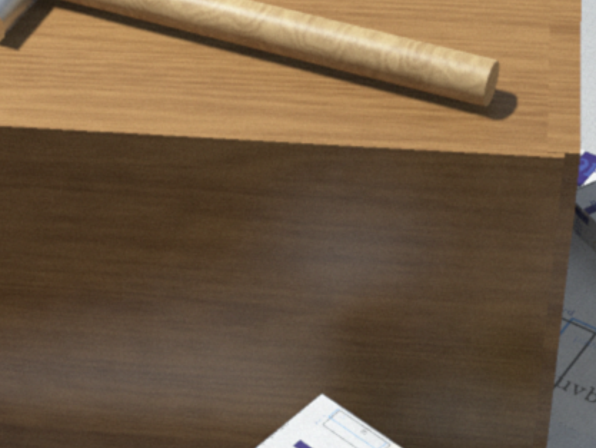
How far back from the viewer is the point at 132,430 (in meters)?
1.159

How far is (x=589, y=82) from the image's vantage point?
9.446ft

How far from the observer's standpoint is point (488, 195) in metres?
0.995

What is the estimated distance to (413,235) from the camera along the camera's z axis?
102.1 centimetres

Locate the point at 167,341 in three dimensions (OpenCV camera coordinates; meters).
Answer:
(-0.076, 0.069, 1.100)

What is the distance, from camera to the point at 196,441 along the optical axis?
1159 millimetres

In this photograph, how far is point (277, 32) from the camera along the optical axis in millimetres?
1020

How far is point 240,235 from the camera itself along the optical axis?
103.5 centimetres

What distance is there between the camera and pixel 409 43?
1.002 metres

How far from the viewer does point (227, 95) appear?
1014 mm
